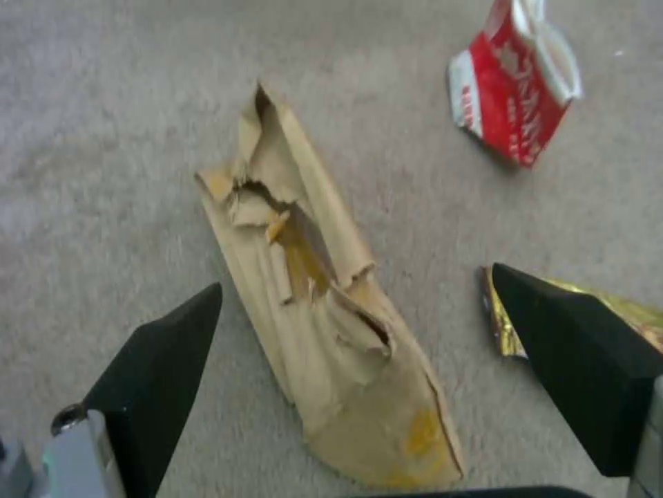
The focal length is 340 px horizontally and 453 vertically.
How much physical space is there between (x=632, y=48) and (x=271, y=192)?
446 mm

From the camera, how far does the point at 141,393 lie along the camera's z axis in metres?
0.079

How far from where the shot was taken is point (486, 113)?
10.35 inches

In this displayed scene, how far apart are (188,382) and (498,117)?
25.1 centimetres

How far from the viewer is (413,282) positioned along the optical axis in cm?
22.3

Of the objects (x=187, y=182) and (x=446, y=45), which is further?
(x=446, y=45)

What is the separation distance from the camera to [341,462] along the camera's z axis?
16.6cm

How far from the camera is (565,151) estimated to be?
297mm

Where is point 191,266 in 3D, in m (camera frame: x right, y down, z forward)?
(-0.083, 0.010, 0.203)

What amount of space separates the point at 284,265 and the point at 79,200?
0.457 ft

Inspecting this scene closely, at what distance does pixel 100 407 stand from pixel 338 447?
0.114 meters

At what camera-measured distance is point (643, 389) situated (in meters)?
0.073

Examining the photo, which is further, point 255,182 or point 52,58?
point 52,58

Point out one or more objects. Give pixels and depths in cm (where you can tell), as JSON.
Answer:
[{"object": "paper", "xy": [324, 305]}, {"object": "carton", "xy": [519, 103], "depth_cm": 24.1}]

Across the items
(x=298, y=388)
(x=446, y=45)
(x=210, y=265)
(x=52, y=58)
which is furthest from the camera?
(x=446, y=45)

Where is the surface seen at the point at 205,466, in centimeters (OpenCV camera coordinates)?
(-6.1, 8.1, 16.5)

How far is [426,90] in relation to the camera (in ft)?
0.978

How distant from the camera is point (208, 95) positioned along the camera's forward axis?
25.8 cm
